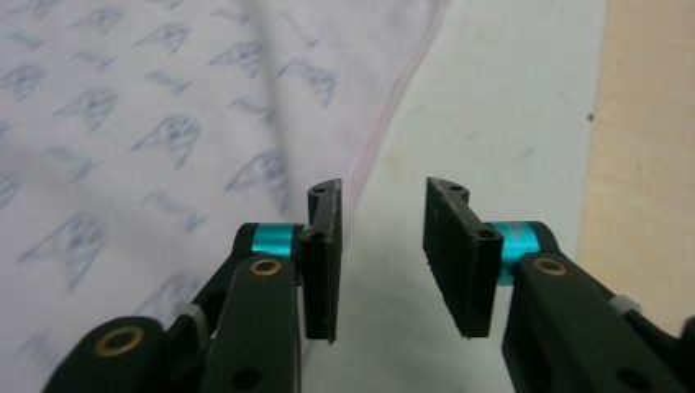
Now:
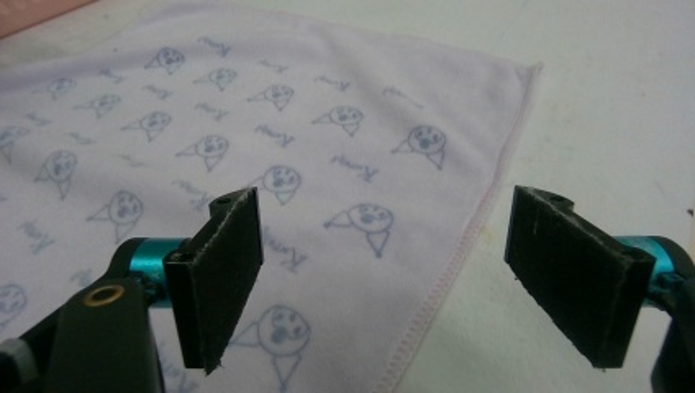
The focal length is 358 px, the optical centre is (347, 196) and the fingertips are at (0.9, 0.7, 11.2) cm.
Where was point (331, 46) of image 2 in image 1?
out of view
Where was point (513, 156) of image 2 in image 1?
[409, 86]
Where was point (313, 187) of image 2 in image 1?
[213, 137]
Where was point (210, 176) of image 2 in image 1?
[95, 136]
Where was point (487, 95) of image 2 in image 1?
[390, 22]
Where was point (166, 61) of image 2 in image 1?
[37, 5]
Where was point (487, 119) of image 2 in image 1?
[386, 48]
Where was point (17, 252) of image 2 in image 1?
out of view
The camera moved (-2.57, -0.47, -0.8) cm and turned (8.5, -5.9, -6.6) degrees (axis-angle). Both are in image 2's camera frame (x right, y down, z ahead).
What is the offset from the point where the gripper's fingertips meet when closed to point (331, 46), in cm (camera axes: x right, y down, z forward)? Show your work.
In image 1: out of view, so can't triangulate
Depth ≈ 27.8 cm
Right of the camera = (x − centre x) × depth ÷ focal length = (331 − 347) × 27.8 ÷ 358 = -1.2 cm
Down from the camera = (y − centre y) × depth ÷ focal length = (46 − 196) × 27.8 ÷ 358 = -11.6 cm
From the fingertips = (right, down, depth) − fingertips = (-1.2, -11.6, 27.8) − (0.9, 0.7, 11.2) = (-2.1, -12.3, 16.6) cm
If I closed now, would that point be between the fingertips? no
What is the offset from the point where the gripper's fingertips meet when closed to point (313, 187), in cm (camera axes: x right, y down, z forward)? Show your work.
In image 1: (213, 137)
Lens distortion: small
With the camera's turn undone = (213, 137) rotated by (-8.5, 5.9, 6.6) degrees = (260, 179)
Shift in x = 260 − 313 = -53 px
Pixels from centre = 260 − 347 = -87 px
Depth = (focal length × move right − pixels from centre × move ahead) ÷ shift = (358 × (-2.57) − (-87) × (-0.8)) ÷ (-53) = (-920.06 − 69.6) ÷ (-53) = -989.66 ÷ (-53) = 18.7 cm
Right of the camera = (x − centre x) × depth ÷ focal length = (313 − 347) × 18.7 ÷ 358 = -1.8 cm
Down from the camera = (y − centre y) × depth ÷ focal length = (187 − 196) × 18.7 ÷ 358 = -0.5 cm
From the fingertips = (right, down, depth) − fingertips = (-1.8, -0.5, 18.7) − (0.9, 0.7, 11.2) = (-2.7, -1.2, 7.5) cm
If I closed now, would that point be between the fingertips? no
